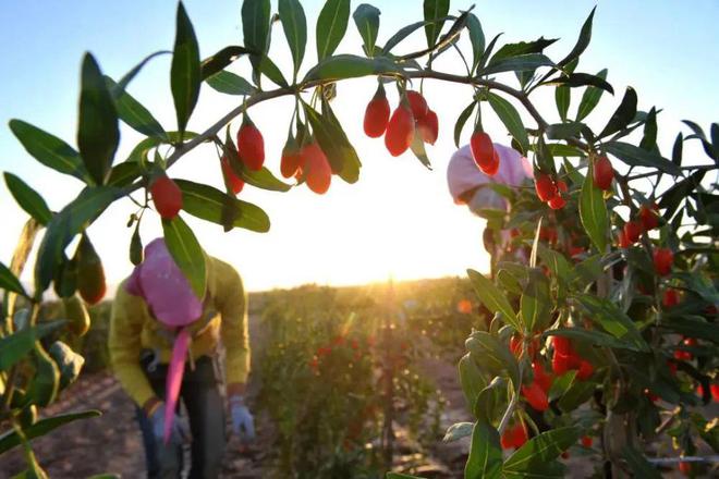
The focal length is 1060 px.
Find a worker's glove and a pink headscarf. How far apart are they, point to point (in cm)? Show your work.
Worker's glove: pixel (242, 419), depth ≈ 435.0 cm
Pink headscarf: pixel (167, 310), depth ≈ 377.8 cm
Difference across the image ≈ 52.9 cm
Depth difference = 435.0 − 377.8 = 57.2 cm
Straight-line distance = √(difference across the image² + depth difference²) = √(52.9² + 57.2²) = 77.9 cm
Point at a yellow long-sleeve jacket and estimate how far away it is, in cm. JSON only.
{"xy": [204, 331], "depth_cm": 404.4}
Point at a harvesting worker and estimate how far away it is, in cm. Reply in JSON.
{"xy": [480, 179], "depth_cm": 376.3}
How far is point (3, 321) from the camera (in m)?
1.737
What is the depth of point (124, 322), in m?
4.040
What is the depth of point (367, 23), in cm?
190.1
